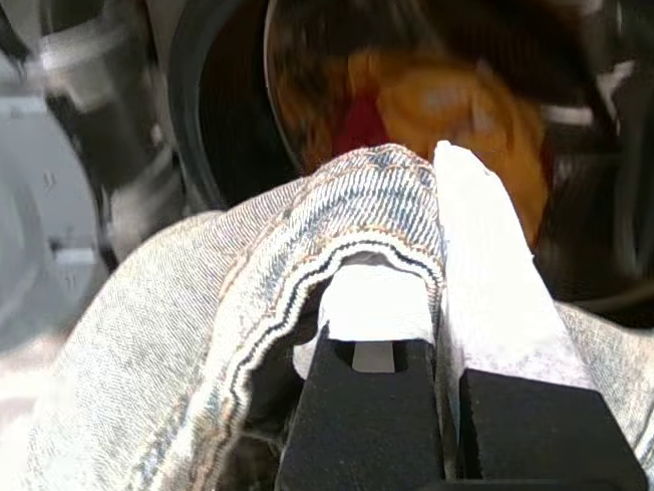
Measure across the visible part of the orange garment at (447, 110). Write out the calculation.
Actual size ~ 27.8 cm
Edge pixels: (368, 50), (548, 187)
Size in pixels = sqrt((548 - 368)**2 + (187 - 50)**2) = 226 px
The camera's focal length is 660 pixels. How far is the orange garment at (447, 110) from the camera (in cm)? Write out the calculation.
Distance from the camera = focal length * actual size / size in pixels = 660 * 27.8 / 226 = 81.2 cm
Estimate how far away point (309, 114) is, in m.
0.778
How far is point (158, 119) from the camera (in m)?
0.501
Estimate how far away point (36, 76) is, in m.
0.396
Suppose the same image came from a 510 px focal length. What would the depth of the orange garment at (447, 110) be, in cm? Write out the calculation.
Distance from the camera = focal length * actual size / size in pixels = 510 * 27.8 / 226 = 62.7 cm
